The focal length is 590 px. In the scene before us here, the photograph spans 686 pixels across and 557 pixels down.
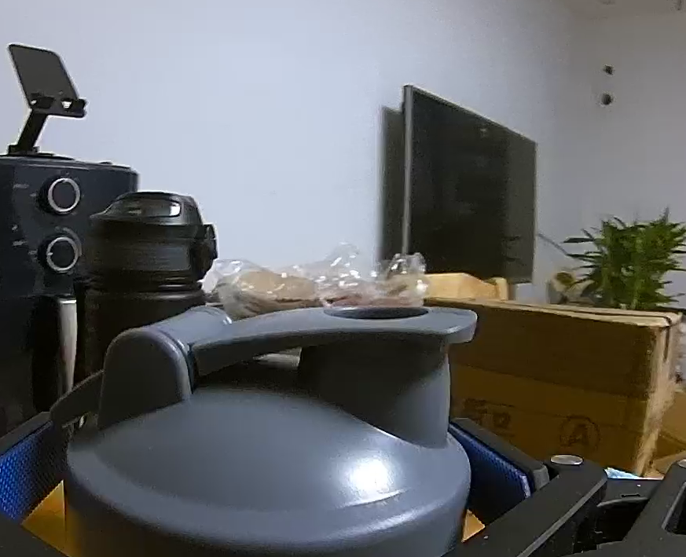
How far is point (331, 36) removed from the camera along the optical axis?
56.17 inches

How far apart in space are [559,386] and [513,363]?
0.05m

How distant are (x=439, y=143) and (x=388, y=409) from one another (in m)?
1.68

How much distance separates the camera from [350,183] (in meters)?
1.52

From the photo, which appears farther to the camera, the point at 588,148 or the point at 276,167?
the point at 588,148

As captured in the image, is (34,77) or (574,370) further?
(34,77)

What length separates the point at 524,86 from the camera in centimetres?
236.2

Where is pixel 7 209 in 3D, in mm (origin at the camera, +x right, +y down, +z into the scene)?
(-303, -65, 469)

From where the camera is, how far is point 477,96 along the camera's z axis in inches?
80.09

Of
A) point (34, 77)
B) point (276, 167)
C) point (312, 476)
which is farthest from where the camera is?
point (276, 167)

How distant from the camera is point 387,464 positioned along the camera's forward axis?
0.319ft

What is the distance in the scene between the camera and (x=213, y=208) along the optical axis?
1.19 m

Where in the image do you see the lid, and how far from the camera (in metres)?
(265,464), 0.091 metres

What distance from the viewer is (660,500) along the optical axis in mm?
80

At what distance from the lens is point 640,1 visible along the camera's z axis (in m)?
2.68

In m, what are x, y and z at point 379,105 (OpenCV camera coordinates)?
(0.112, -0.481, 1.592)

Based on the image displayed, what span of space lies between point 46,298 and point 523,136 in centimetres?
200.2

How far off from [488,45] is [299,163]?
116.8cm
